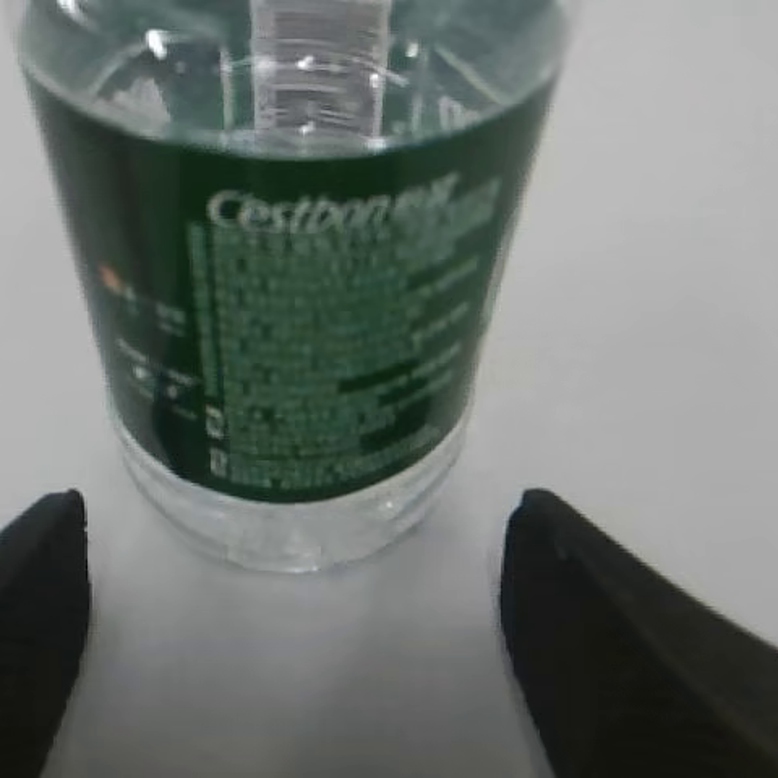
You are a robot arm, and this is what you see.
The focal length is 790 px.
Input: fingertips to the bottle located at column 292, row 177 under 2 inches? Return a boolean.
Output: false
